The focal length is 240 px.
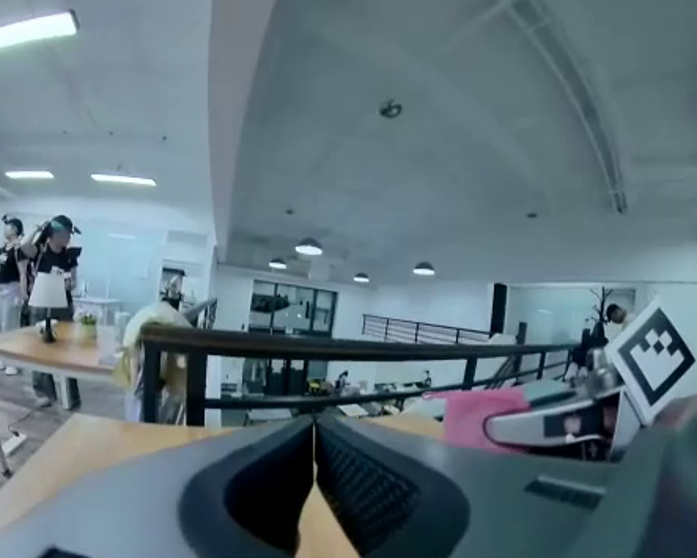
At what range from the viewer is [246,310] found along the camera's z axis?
5.865 meters

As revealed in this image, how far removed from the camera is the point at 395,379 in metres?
7.150

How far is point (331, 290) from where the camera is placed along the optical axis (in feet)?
22.735

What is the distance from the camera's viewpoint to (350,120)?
8.822ft

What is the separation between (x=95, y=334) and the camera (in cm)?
91.0

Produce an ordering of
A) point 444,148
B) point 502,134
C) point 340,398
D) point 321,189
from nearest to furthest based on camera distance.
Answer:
point 340,398 → point 502,134 → point 444,148 → point 321,189

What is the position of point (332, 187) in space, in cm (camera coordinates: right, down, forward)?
(-25.7, -167.1, 420.8)

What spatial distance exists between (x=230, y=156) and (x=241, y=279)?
4986 mm

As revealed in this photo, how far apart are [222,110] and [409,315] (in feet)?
20.469

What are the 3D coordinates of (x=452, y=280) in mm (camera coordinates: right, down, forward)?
(2592, 18, 5815)

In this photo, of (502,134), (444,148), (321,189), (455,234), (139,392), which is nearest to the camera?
(139,392)

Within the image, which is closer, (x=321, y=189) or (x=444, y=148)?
(x=444, y=148)

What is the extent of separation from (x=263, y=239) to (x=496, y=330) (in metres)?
6.043

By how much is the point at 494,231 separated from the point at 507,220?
19.39 inches

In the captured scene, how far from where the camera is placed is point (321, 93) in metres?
2.306

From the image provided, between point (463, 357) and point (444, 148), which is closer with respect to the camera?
point (463, 357)

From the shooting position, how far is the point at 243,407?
26.66 inches

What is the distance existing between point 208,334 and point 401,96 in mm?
2905

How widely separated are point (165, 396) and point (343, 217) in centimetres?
502.7

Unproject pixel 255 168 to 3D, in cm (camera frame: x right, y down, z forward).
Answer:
(-153.4, -192.8, 368.6)

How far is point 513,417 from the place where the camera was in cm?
17.3

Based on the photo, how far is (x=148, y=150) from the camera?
120.95 inches
